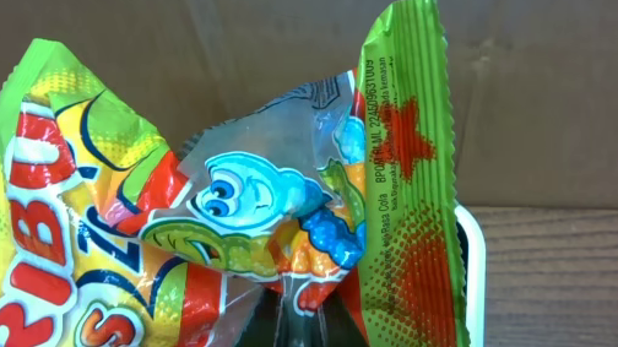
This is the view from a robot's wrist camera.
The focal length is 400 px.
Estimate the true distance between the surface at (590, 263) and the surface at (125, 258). About 26.4 cm.
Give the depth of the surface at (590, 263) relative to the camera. It's about 24.5 cm away.
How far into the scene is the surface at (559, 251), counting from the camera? I'd estimate 25.2 cm.
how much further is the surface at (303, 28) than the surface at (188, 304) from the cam The surface at (303, 28) is farther by 10.0 cm.
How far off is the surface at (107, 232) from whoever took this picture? Close to 9.1 cm.
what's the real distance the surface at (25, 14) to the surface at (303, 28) 15.3 cm
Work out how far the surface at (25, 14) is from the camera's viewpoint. Depth: 20.6 cm.
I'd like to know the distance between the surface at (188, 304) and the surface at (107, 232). That's roughly 2.5 cm.
